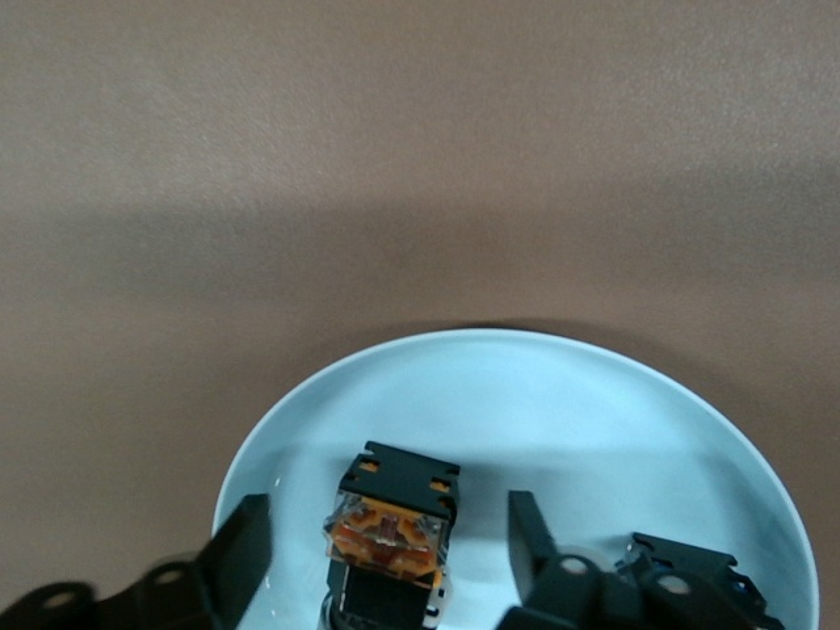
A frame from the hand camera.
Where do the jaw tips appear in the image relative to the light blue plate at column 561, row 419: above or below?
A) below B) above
A) below
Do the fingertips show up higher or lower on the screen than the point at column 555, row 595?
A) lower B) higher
B) higher
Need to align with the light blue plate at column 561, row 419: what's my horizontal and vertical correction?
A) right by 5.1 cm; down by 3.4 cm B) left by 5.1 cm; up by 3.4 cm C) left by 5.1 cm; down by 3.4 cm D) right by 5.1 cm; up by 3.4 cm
D) right by 5.1 cm; up by 3.4 cm
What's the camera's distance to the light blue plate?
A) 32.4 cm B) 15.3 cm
B) 15.3 cm
